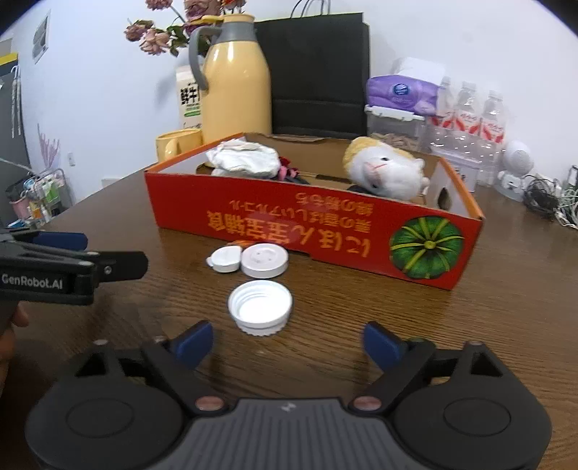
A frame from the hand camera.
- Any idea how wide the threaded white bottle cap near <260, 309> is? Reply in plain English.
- The threaded white bottle cap near <260, 309>: about 42 mm.
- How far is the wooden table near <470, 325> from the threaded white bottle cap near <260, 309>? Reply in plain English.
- Straight line: 159 mm.
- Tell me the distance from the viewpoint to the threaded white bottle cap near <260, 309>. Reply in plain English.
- I'd estimate 170 mm.
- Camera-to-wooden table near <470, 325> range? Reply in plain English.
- Roughly 169 mm.
